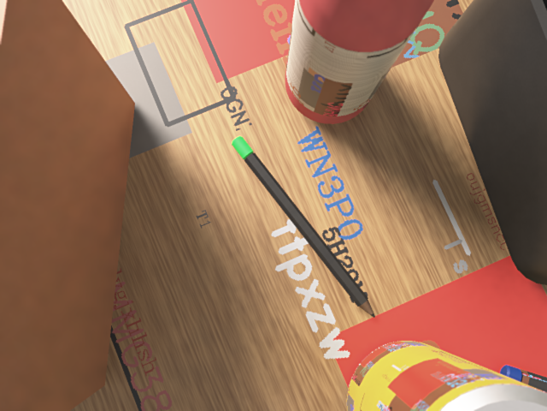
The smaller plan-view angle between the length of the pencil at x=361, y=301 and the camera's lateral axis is 52°.
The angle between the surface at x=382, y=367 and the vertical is 0°.
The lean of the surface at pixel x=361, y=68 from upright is 0°.
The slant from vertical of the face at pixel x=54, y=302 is 0°.
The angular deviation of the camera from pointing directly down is 8°.
